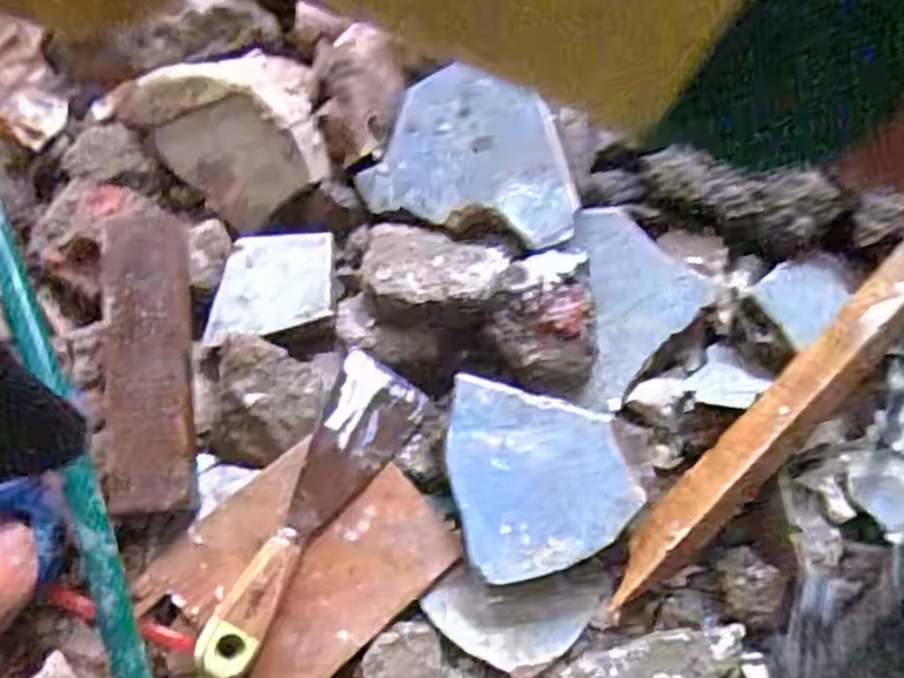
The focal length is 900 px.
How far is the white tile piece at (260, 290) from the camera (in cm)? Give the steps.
Opposite edges: (212, 298), (335, 297)
Actual span ~ 7.6 cm
Apparent span = sqrt((335 - 212)**2 + (298 - 297)**2) = 123 px
Depth = focal length * actual span / apparent span = 900 * 7.6 / 123 = 55.6 cm
